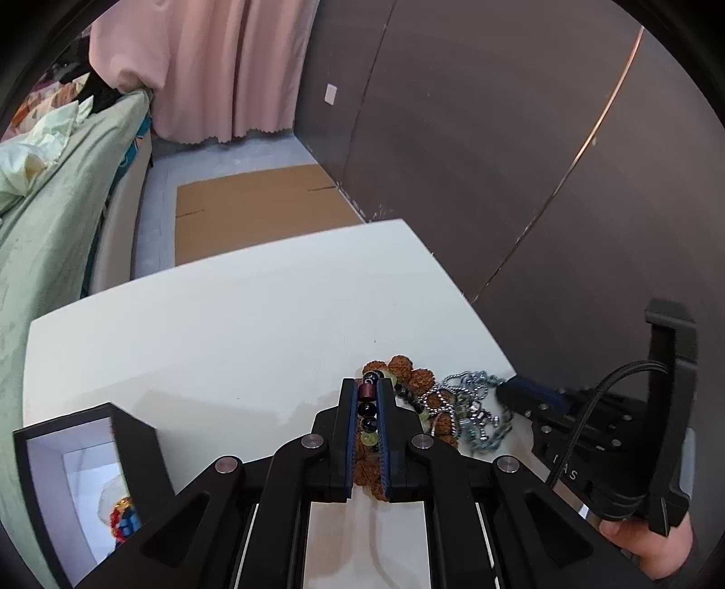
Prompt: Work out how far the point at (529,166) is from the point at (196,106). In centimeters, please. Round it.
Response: 143

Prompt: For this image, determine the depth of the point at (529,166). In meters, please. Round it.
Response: 0.43

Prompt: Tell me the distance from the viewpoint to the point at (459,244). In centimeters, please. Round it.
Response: 66

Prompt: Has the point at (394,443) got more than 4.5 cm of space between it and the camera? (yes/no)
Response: yes

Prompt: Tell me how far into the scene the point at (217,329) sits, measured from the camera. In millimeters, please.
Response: 186

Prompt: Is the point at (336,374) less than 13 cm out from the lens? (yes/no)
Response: no

